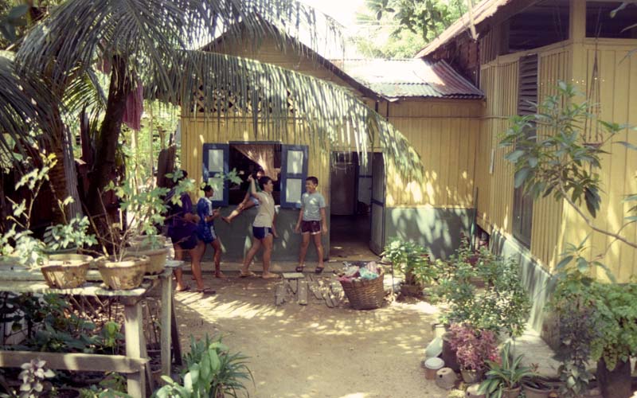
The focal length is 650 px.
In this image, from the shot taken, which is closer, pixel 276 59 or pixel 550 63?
pixel 550 63

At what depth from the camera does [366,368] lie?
6.86 metres

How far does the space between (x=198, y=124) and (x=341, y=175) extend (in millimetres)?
6440

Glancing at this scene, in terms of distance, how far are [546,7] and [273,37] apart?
3.31 meters

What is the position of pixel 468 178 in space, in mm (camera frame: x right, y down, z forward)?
(2638, -357, 11477)

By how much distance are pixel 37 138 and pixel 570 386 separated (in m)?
5.29

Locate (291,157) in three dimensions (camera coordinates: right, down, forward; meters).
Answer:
(-0.46, -0.72, 11.22)

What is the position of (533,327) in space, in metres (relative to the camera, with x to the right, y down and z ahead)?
(2.50, 1.49, 7.58)

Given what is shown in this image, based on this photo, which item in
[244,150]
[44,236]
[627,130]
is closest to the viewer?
[44,236]

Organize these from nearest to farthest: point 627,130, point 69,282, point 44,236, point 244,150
point 69,282, point 44,236, point 627,130, point 244,150

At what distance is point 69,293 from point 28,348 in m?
1.30

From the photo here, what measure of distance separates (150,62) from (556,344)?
4884mm

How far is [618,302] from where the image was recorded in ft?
18.0

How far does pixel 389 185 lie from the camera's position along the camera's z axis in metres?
11.4

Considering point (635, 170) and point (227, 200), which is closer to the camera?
point (635, 170)

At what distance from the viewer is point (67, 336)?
5.83m

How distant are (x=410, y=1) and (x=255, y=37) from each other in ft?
16.0

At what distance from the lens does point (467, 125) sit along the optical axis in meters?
11.4

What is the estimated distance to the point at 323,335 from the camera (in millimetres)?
7953

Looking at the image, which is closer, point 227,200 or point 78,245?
point 78,245

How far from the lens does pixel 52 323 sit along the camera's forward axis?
243 inches

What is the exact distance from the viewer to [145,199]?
5262 millimetres

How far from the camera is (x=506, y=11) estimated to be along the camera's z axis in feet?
23.1
